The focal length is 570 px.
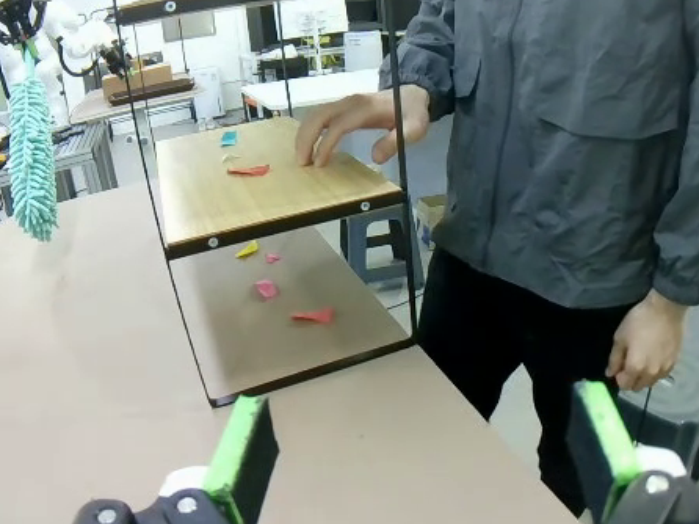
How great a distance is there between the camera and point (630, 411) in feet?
3.33

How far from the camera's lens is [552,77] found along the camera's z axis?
0.51m

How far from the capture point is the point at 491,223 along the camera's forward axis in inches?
25.70

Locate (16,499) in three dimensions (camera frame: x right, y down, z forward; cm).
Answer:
(-28.9, 20.3, 39.6)

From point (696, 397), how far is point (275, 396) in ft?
3.07

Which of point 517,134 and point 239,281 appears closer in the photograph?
point 517,134

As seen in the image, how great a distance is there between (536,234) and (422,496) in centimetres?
33.0

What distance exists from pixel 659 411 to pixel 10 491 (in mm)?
1088

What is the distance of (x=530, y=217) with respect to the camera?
0.59 metres

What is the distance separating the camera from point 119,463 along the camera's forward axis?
1.427 feet

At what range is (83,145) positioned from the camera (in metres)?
2.28

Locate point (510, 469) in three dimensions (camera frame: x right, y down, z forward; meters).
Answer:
(0.118, 0.158, 0.393)

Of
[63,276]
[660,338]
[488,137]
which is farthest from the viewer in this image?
[63,276]

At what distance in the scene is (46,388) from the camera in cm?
53.7

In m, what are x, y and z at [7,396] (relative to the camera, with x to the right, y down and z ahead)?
(-0.376, 0.147, 0.527)

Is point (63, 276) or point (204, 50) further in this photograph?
point (204, 50)

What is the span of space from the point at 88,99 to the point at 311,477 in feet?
9.20

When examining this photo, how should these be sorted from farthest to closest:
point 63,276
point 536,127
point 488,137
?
1. point 63,276
2. point 488,137
3. point 536,127

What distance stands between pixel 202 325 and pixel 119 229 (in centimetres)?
40.0

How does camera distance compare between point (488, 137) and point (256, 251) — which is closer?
point (488, 137)

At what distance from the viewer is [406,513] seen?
370mm

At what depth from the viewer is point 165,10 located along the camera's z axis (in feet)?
1.15

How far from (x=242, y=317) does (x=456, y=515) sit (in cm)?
35.6
